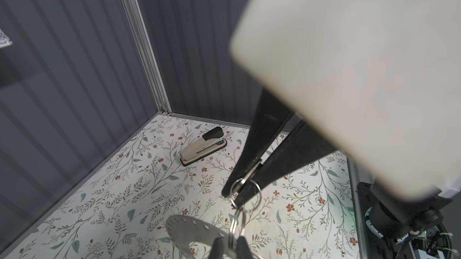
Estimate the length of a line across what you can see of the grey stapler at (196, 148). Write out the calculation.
Real size: about 14.2 cm
Edge pixels: (180, 156), (222, 136)
Size in pixels = sqrt((222 - 180)^2 + (156 - 136)^2) = 47 px
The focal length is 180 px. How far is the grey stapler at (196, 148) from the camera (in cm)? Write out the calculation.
Depth = focal length * real size / size in pixels = 180 * 14.2 / 47 = 54.4 cm
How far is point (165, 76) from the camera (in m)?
0.75
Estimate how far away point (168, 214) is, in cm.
44.3
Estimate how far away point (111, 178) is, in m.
0.54
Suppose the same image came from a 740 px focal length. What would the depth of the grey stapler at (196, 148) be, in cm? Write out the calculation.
Depth = focal length * real size / size in pixels = 740 * 14.2 / 47 = 223.6 cm
